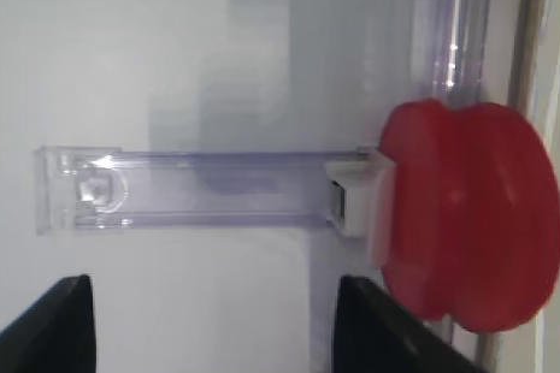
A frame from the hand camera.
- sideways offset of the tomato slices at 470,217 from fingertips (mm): 81 right
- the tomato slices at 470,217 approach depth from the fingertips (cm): 6
